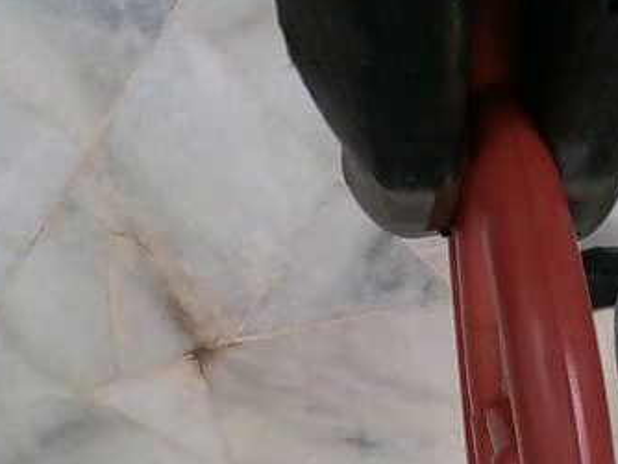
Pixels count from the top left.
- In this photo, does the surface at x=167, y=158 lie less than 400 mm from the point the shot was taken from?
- no
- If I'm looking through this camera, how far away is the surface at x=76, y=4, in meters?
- Roughly 0.784 m.
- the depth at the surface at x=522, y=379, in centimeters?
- The camera is 6.5 cm from the surface at x=522, y=379.
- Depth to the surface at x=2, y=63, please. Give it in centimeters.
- Maybe 80.5 cm.
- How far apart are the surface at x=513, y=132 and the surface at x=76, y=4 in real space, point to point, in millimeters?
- That's roughly 782 mm.
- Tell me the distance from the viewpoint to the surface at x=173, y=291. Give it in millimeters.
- It's 838 mm away.
